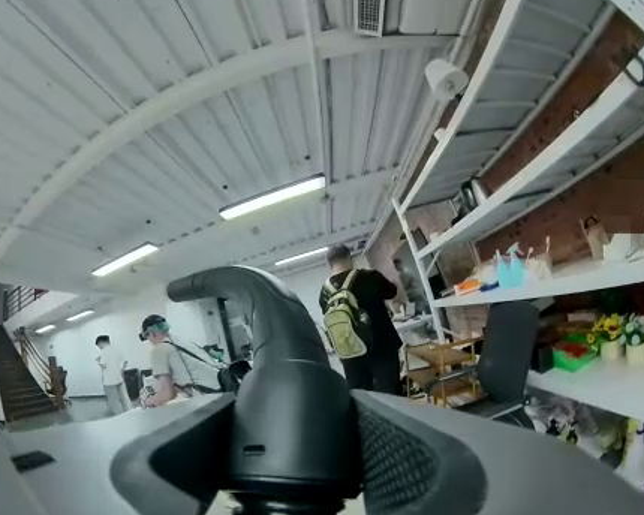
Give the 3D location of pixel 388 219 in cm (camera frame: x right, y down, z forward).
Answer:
(123.9, -71.5, 420.7)

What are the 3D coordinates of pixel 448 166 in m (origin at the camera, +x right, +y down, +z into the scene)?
(0.874, -0.629, 1.459)

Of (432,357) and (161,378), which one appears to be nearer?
(161,378)

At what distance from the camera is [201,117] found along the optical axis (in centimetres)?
159.6

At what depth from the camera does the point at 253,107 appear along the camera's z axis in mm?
1717

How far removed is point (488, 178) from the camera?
163.4cm

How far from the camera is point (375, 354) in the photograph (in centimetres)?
155.0

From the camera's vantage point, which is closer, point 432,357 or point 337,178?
point 432,357

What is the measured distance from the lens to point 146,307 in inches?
161.82

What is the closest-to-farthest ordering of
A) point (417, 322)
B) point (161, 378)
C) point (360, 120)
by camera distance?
1. point (161, 378)
2. point (360, 120)
3. point (417, 322)

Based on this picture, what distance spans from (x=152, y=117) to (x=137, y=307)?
4713 millimetres

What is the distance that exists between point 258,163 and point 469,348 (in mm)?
2661

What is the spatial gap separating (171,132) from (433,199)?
2.39 meters

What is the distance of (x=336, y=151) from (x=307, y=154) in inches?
14.66

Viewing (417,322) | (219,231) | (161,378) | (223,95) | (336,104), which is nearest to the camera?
(161,378)

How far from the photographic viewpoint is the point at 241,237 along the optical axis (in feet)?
13.23

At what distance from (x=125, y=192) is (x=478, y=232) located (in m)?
3.36

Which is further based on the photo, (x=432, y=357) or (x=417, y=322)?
(x=417, y=322)

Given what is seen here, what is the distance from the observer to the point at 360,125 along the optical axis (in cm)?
231.7

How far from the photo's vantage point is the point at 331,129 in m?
2.28

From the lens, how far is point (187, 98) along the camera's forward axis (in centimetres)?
121.5

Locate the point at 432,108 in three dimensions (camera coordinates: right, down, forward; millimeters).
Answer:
(1020, -1357, 1838)

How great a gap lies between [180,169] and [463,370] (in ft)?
9.52
